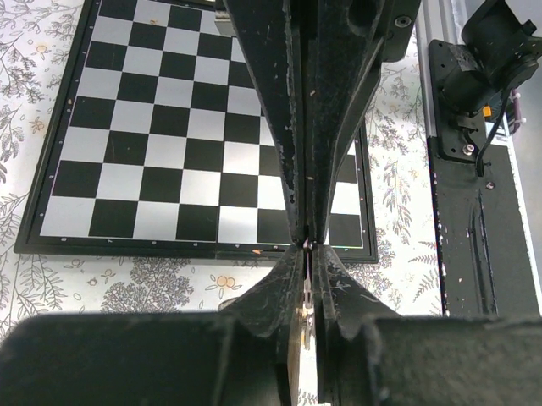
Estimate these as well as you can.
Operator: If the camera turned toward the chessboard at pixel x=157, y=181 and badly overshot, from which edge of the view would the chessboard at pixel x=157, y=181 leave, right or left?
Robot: right
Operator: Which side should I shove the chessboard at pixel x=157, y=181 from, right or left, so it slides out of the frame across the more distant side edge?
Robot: left
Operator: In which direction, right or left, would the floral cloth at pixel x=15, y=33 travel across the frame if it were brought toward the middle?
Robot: right
